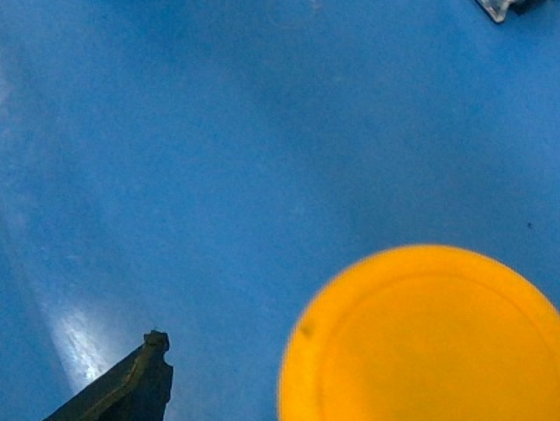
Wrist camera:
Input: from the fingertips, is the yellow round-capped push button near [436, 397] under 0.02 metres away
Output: No
